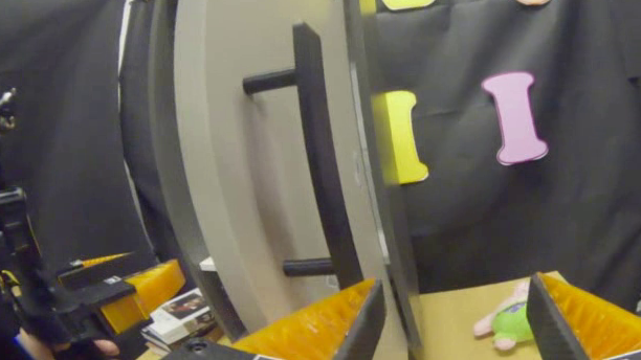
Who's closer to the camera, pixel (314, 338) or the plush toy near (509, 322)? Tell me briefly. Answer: That would be pixel (314, 338).
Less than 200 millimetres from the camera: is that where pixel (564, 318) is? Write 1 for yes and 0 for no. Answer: 1
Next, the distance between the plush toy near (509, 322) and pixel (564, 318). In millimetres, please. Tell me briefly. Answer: 433 millimetres or so.
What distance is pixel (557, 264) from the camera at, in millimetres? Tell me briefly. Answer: It's 661 millimetres away.
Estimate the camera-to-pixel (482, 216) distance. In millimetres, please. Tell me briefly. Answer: Depth: 719 millimetres.
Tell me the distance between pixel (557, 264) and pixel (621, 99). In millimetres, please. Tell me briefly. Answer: My estimate is 513 millimetres.
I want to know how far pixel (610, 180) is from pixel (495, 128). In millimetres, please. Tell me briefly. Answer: Around 336 millimetres, point to point.
